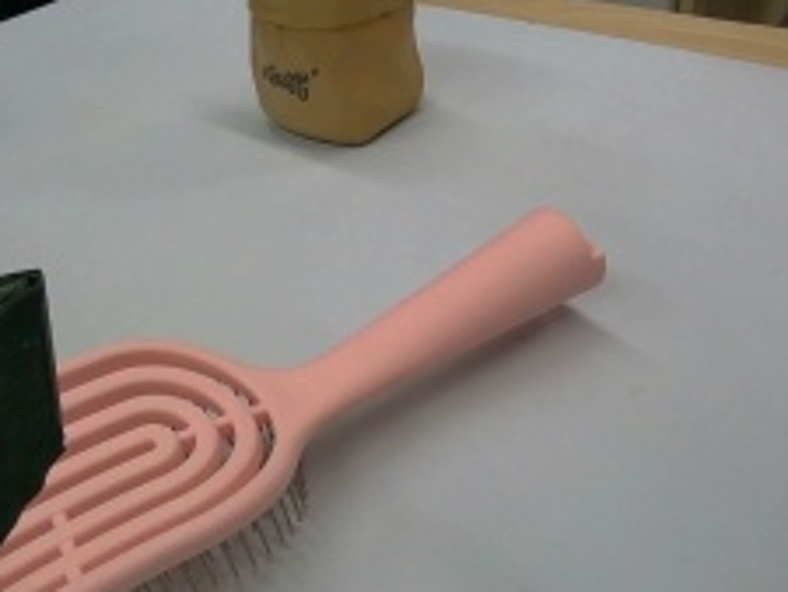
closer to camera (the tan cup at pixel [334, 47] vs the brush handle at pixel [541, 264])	the brush handle
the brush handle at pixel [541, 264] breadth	22 mm
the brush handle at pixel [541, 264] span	96 mm
